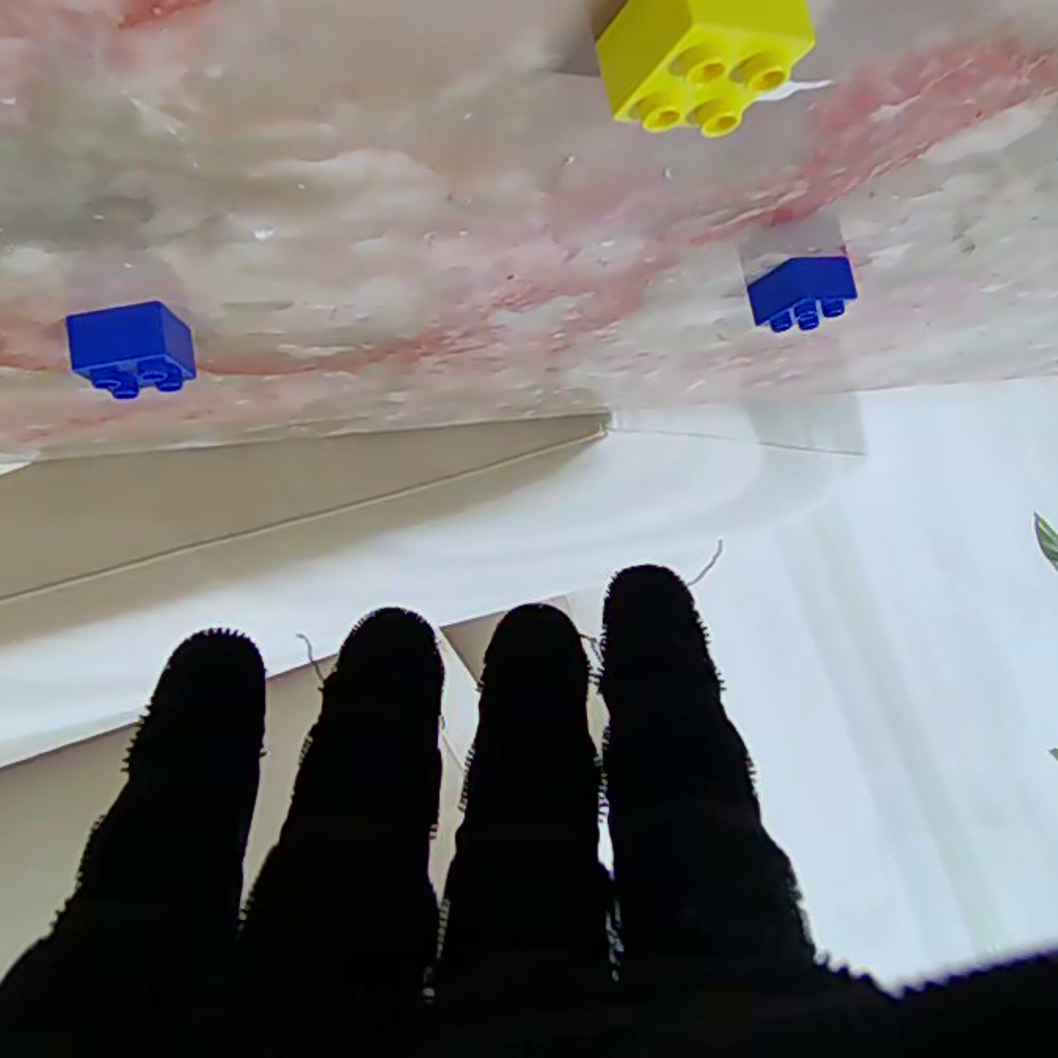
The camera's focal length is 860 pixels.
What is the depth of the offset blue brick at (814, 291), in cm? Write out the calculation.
Physical size ≈ 4.3 cm
Edges: (751, 302), (854, 285)
Size in the image = sqrt((854 - 751)^2 + (302 - 285)^2) = 104 px
Distance = focal length * physical size / size in the image = 860 * 4.3 / 104 = 35.6 cm
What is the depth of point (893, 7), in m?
0.20
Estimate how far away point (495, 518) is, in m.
0.54
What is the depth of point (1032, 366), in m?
0.72
